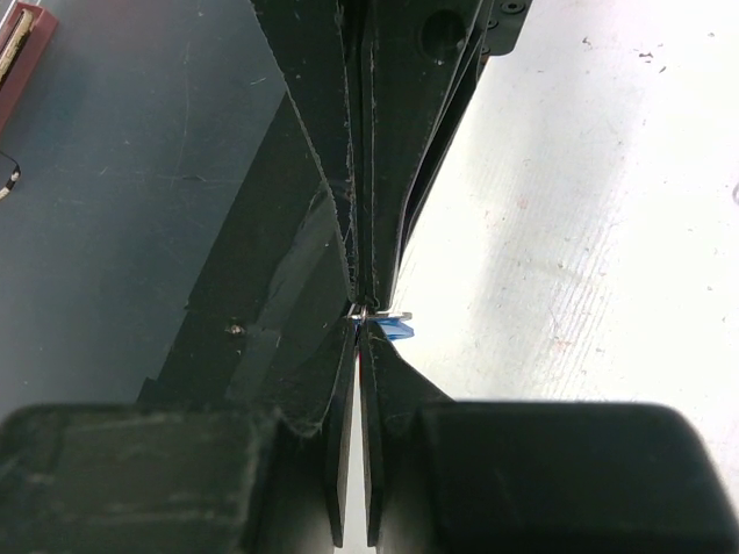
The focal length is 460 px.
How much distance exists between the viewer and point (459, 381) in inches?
12.49

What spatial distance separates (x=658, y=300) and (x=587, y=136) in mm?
125

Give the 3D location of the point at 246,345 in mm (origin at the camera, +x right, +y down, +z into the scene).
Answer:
(-98, 55, 366)

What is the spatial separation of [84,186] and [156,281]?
14.3 cm

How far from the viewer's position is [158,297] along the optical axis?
0.398 m

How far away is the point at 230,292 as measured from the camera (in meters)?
0.380

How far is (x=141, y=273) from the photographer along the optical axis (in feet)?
1.344

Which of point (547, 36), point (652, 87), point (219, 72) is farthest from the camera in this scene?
point (219, 72)

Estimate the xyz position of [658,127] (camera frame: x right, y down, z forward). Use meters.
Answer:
(0.201, -0.104, 0.317)

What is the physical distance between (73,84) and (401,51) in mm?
540

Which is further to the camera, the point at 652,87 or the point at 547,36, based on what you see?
the point at 547,36

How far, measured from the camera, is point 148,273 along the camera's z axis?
16.03 inches

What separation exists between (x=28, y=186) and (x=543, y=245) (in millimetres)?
508

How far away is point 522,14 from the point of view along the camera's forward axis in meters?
0.120

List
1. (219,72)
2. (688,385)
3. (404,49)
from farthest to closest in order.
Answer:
(219,72)
(688,385)
(404,49)

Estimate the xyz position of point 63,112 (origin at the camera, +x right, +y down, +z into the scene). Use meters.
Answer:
(-0.327, -0.176, 0.480)

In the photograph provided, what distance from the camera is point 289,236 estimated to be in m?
0.376

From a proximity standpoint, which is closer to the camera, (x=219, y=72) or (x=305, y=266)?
(x=305, y=266)

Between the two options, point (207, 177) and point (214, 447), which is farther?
point (207, 177)

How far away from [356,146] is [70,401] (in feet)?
1.389

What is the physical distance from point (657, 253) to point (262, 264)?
28.9 cm

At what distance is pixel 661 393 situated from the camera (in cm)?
28.4

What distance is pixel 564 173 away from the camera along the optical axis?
1.075 ft
